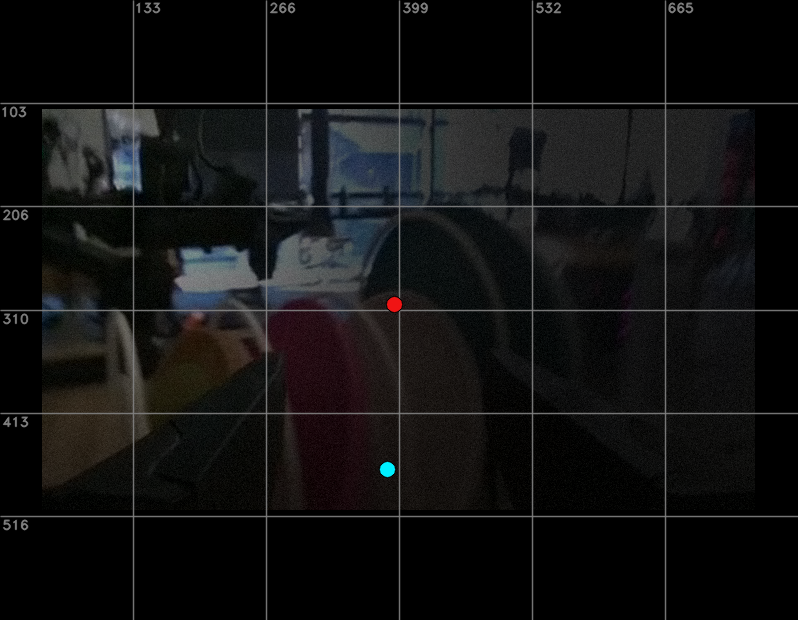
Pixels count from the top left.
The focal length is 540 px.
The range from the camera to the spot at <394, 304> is 396 millimeters.
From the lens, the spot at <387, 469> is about 333 millimeters away.
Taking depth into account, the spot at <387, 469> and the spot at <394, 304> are 119 millimeters apart.
